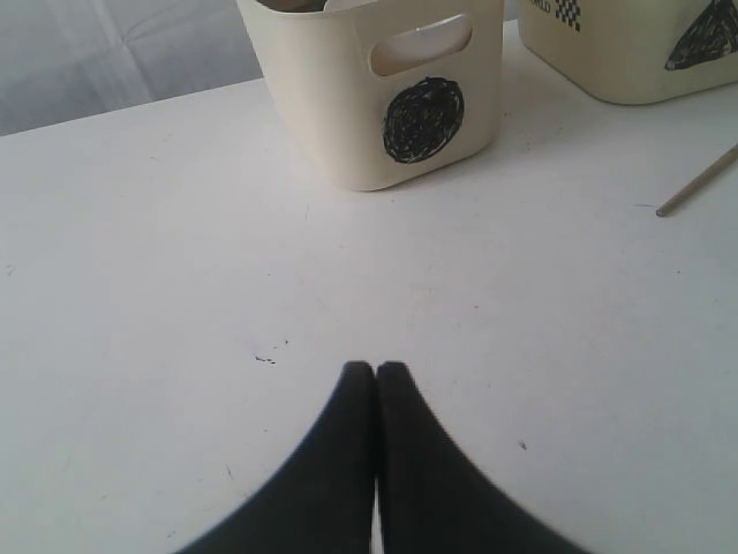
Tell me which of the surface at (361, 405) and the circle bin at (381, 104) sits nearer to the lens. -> the surface at (361, 405)
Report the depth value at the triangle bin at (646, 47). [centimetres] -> 45cm
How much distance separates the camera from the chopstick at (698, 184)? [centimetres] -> 40cm
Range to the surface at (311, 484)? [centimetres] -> 7cm
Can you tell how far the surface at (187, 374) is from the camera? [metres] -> 0.34m
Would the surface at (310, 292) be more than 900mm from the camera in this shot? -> no
